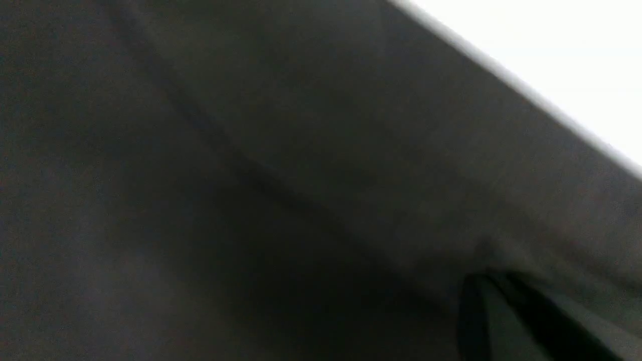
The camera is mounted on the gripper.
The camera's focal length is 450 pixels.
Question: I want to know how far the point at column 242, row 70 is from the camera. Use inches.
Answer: Roughly 7 inches.

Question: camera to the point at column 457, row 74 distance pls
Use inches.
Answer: Around 6 inches.

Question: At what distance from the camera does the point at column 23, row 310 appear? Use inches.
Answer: The depth is 7 inches.

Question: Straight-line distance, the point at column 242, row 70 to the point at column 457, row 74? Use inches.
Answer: It comes to 3 inches.

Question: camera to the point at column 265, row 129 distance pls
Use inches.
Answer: The camera is 7 inches from the point at column 265, row 129.

